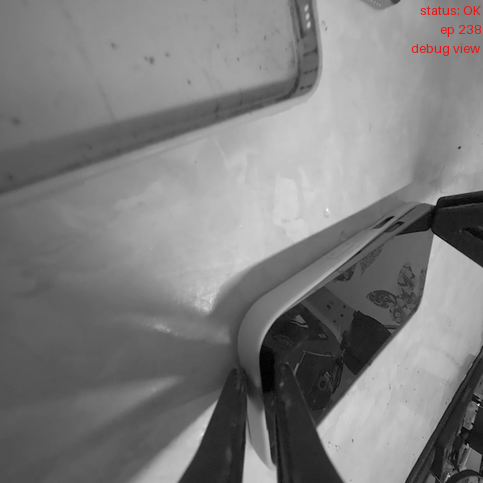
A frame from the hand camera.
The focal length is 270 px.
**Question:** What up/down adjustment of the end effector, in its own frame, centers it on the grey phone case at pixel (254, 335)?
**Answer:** Up 17 mm

